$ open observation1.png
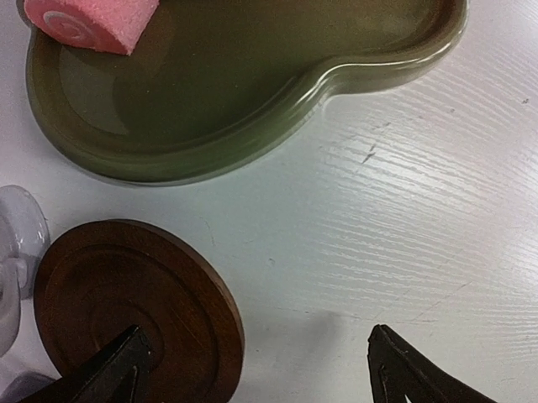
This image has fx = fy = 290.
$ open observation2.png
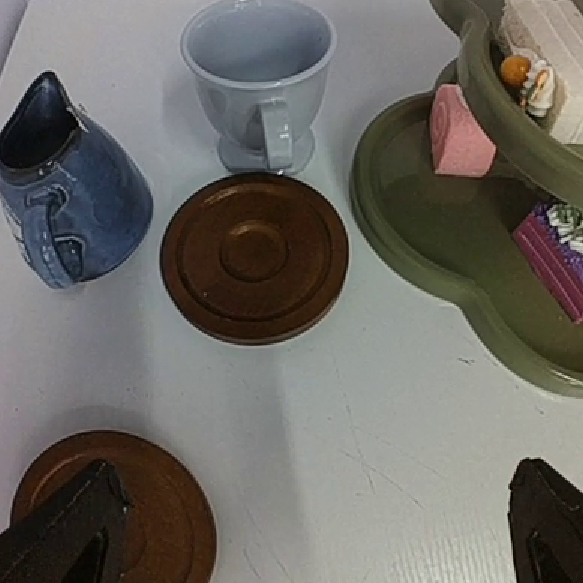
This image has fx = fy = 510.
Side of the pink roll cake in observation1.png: left.
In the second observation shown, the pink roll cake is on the right.
